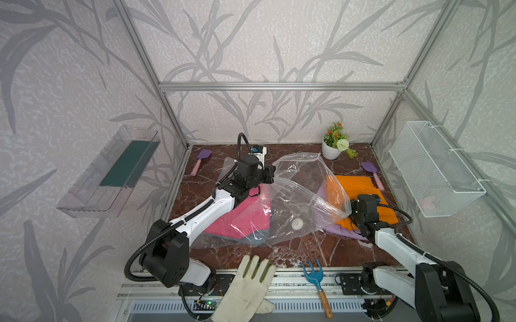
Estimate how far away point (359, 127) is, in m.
1.194
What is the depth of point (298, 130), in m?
1.207
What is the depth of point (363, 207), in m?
0.706
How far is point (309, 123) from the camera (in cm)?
116.9
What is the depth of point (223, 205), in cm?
54.9
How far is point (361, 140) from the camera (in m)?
1.268
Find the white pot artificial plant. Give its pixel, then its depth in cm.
(334, 142), 104.1 cm
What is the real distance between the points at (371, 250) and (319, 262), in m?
0.236
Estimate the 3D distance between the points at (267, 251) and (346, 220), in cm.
36.9
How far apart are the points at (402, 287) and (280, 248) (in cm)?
44.1
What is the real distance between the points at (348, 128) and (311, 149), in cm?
25.9
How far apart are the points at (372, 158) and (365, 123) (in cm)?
21.2
